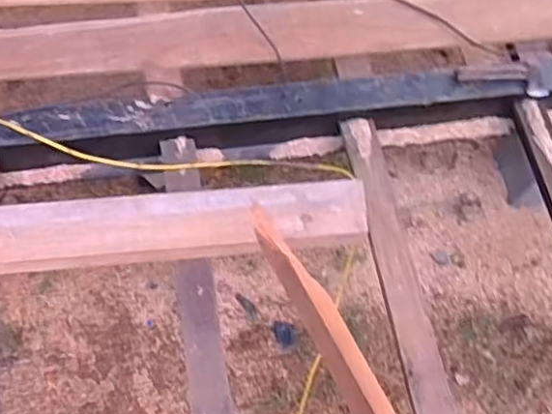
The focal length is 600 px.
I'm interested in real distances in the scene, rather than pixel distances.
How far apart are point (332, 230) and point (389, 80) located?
0.473 m

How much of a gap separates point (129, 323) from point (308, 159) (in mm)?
1027

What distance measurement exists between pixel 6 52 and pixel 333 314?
4.453 ft

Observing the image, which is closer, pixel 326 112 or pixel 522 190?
pixel 326 112

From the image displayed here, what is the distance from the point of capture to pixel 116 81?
107.61 inches

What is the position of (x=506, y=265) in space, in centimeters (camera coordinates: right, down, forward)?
(97.6, 25.4, 261.5)

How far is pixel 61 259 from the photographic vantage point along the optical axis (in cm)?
139.2

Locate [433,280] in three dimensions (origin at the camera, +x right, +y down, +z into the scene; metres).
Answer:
(0.655, 0.313, 2.541)

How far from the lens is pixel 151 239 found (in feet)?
4.681

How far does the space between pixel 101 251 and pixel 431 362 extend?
0.838 metres

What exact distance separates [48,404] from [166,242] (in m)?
1.113

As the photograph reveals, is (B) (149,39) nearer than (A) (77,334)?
Yes

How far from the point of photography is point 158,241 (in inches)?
56.45

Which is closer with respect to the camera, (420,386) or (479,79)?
(420,386)

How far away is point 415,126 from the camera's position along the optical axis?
1844mm

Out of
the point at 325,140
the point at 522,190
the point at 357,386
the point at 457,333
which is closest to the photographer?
the point at 357,386

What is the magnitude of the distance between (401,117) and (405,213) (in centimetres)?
93.6

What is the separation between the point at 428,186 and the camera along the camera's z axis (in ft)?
9.009

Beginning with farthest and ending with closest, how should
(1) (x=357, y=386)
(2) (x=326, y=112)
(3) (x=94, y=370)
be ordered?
(3) (x=94, y=370) > (2) (x=326, y=112) > (1) (x=357, y=386)

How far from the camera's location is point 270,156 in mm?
1800

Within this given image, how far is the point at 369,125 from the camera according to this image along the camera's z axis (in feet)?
5.695

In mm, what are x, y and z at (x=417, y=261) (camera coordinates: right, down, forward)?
(593, 235, 2573)

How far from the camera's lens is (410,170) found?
9.073 ft
